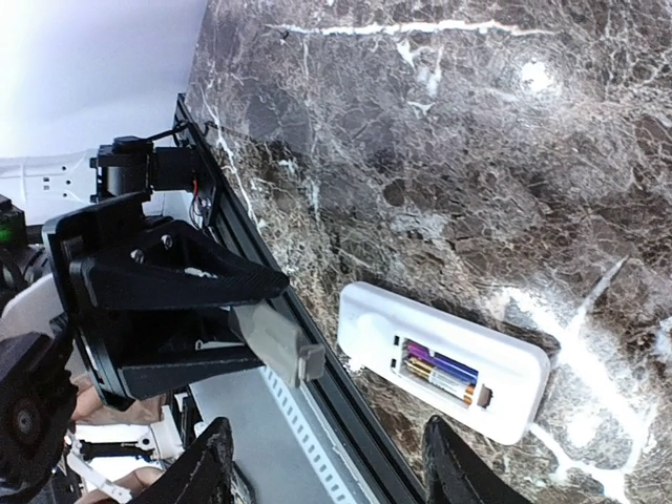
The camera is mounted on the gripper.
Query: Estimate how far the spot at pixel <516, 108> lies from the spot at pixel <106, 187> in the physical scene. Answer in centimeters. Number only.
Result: 43.4
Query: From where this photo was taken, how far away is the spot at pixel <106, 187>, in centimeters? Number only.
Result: 38.3
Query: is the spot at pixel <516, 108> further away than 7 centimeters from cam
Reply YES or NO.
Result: YES
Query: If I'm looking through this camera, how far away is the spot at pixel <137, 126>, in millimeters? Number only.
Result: 582
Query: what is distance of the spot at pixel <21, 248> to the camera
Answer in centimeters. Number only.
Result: 17.9
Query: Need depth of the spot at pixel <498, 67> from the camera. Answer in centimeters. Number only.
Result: 13.7
